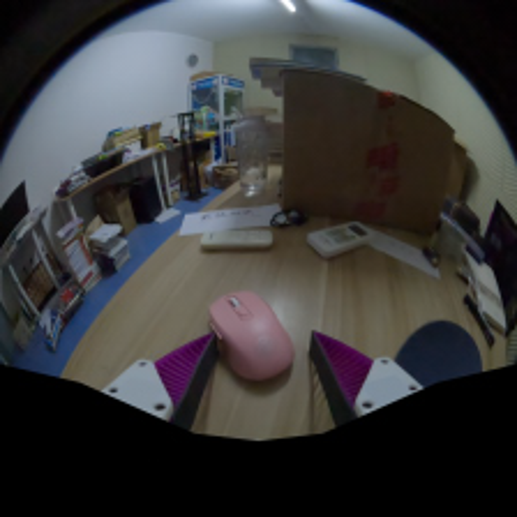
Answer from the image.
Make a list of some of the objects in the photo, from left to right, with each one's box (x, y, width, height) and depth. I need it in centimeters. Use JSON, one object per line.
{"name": "stack of papers", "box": [90, 224, 32, 28], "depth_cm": 118.4}
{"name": "cardboard box", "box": [95, 185, 41, 50], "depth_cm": 157.3}
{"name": "black computer tower", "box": [129, 175, 33, 49], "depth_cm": 179.5}
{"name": "cardboard box", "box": [138, 122, 24, 26], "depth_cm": 179.4}
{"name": "white paper sheet", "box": [155, 208, 25, 16], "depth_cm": 214.3}
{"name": "white paper sheet", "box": [180, 203, 102, 32], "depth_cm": 42.0}
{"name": "white remote control", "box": [201, 231, 71, 18], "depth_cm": 33.4}
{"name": "pink computer mouse", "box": [210, 291, 83, 90], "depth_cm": 15.9}
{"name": "cardboard box", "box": [212, 162, 28, 27], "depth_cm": 252.6}
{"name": "clear glass jar", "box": [235, 115, 35, 81], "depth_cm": 43.6}
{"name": "cardboard box", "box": [275, 69, 180, 164], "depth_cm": 30.7}
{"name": "white remote control", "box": [307, 222, 65, 36], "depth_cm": 31.7}
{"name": "white paper sheet", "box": [369, 228, 72, 51], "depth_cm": 31.9}

